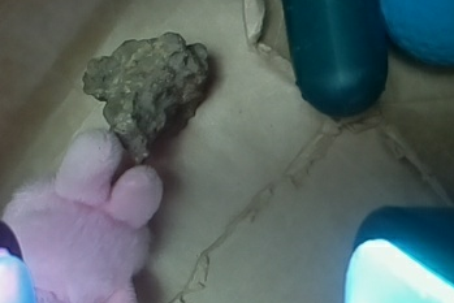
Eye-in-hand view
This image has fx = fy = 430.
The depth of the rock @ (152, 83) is 11.9 cm.
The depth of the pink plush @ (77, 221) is 11.5 cm.
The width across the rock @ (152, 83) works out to 3.6 cm.
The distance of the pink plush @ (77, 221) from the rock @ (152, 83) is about 4.3 cm.
